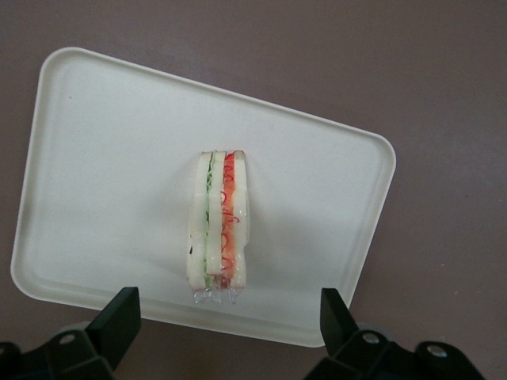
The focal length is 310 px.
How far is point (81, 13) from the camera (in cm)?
29.8
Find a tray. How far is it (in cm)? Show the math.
Location: (122, 130)
Edges: (27, 164), (364, 261)
Apparent size = √((364 − 27)² + (261 − 164)²) = 351 px
Real size ≈ 38.6 cm
Distance from the camera = focal length × real size / apparent size = 310 × 38.6 / 351 = 34.1 cm
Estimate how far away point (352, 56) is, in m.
0.33
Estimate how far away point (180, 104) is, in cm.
32.0
